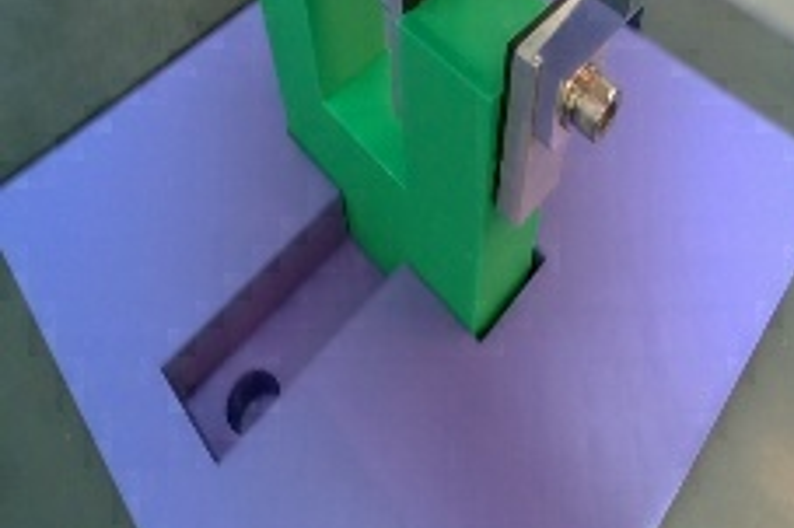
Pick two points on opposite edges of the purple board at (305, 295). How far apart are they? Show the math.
Actual span ~ 23.8 cm
Opposite edges: (50, 158), (672, 493)
Apparent span = sqrt((672 - 50)**2 + (493 - 158)**2) = 706 px
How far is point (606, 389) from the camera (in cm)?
16.4
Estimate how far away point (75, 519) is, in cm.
20.3
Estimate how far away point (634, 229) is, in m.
0.190
